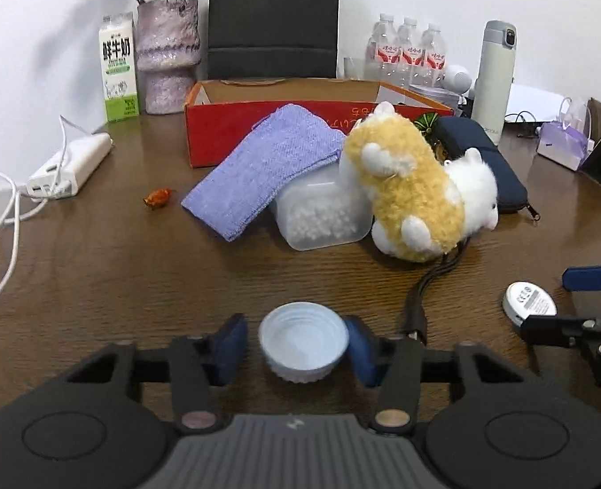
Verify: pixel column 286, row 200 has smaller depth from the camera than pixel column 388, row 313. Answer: no
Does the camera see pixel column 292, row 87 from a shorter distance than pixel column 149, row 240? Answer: no
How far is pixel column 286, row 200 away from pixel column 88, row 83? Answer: roughly 73.8cm
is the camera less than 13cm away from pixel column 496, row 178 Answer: no
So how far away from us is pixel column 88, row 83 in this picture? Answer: roughly 61.8cm
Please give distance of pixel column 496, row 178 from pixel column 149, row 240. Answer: roughly 33.3cm
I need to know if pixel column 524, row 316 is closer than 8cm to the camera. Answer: no
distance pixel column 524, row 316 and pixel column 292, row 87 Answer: roughly 50.7cm
